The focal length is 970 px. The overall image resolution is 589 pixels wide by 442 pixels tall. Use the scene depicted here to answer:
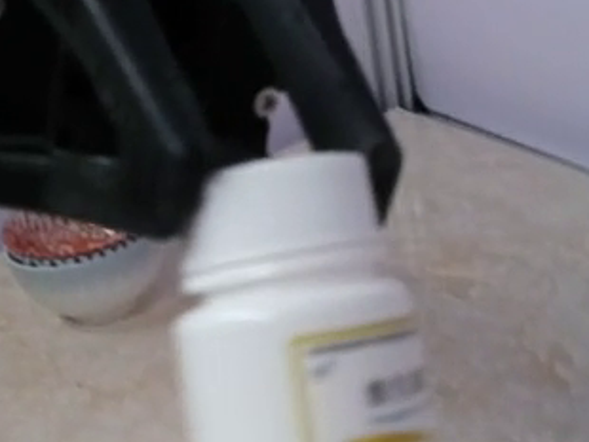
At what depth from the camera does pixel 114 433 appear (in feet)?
1.912

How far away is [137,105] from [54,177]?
30 millimetres

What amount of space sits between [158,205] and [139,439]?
471 millimetres

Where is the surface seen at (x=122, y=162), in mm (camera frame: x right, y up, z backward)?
(-24, 8, -134)

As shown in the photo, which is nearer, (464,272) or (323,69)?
(323,69)

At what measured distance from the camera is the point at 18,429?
59.8 centimetres

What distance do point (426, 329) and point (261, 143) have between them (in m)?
0.450

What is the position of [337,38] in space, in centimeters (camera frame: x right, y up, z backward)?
(0.7, 3.0, -15.8)

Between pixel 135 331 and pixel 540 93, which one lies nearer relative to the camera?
pixel 135 331

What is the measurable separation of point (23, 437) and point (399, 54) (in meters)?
0.623

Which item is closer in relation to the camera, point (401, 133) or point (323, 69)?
point (323, 69)

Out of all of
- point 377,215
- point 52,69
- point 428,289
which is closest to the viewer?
point 377,215

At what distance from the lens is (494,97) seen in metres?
0.938

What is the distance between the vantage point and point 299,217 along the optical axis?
0.126 m

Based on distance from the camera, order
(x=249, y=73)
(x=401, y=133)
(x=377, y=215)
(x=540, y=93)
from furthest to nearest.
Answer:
1. (x=401, y=133)
2. (x=540, y=93)
3. (x=249, y=73)
4. (x=377, y=215)

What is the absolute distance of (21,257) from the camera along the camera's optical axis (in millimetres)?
664

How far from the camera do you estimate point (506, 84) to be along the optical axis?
91.6 cm

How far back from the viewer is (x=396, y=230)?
77.2 cm

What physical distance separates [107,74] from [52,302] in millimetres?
573

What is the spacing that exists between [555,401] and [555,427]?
2.4cm

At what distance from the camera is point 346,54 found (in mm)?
156

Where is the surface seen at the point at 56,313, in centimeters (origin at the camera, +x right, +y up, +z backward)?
(-17.5, -7.0, -70.1)

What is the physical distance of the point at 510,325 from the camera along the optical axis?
0.622m
